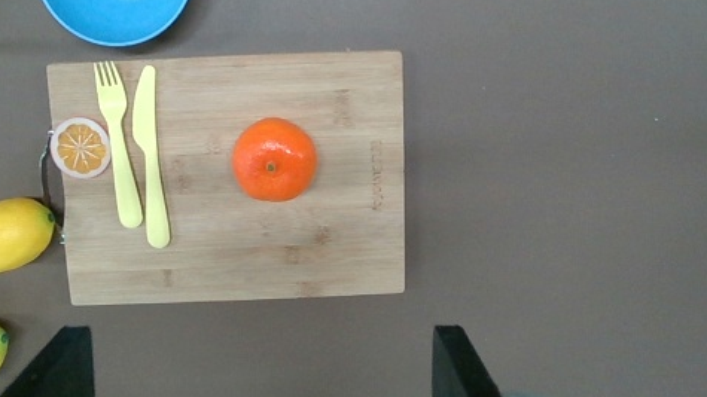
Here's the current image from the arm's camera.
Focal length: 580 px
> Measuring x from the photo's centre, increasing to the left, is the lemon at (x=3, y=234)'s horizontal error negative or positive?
positive
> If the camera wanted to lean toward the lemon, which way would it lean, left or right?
left
